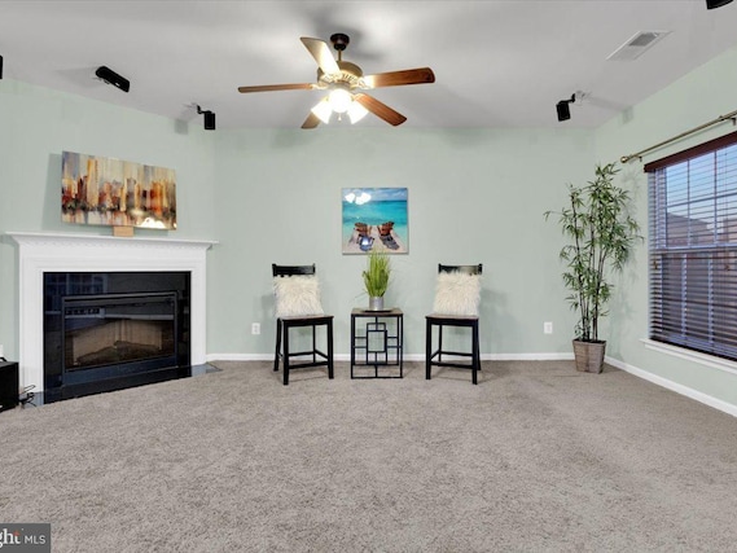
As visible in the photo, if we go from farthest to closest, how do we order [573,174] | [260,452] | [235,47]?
[573,174], [235,47], [260,452]

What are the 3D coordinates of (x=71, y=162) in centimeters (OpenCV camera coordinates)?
(-243, -93, 323)

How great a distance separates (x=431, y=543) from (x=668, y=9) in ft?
9.74

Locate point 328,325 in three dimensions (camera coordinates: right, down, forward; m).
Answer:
(-0.35, 0.43, 3.40)

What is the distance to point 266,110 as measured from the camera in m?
3.59

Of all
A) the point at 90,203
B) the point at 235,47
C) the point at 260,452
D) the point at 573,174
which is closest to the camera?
the point at 260,452

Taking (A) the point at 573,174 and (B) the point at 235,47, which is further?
(A) the point at 573,174

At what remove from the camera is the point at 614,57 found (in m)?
2.67

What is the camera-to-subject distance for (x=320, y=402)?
280 centimetres

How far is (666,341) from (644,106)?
2.02 meters

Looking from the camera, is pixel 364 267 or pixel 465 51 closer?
pixel 465 51

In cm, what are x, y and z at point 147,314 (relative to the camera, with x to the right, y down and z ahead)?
(-208, 35, 370)

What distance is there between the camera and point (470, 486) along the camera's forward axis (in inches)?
66.5

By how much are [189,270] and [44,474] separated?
228cm

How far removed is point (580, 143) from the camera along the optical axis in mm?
4018

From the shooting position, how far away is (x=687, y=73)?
9.38 feet

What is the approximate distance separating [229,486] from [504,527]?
1.14m

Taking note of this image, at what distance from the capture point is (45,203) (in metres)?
3.18

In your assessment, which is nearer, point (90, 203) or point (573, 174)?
point (90, 203)

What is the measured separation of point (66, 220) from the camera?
321 cm

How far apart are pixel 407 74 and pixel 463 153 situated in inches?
77.5

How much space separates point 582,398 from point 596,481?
1.23 m

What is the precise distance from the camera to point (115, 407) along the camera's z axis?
8.98 feet
